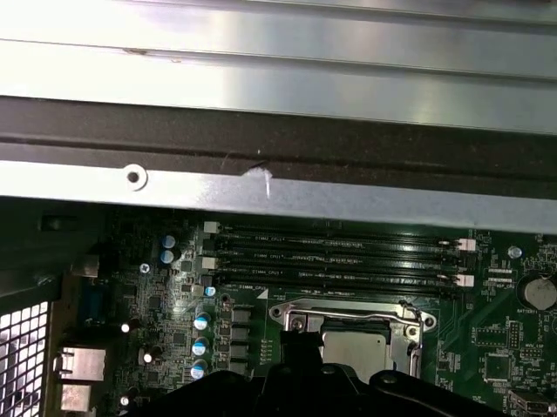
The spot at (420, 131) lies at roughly 6.4 centimeters from the camera.
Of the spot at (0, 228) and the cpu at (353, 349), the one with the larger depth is the cpu at (353, 349).
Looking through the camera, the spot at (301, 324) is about 20.3 centimeters away.
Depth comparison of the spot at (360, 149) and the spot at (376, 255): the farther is the spot at (376, 255).
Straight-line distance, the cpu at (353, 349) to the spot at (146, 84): 22.4 centimeters.
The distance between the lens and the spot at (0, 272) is 11.8 centimeters.
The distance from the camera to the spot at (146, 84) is 24.4 centimeters.
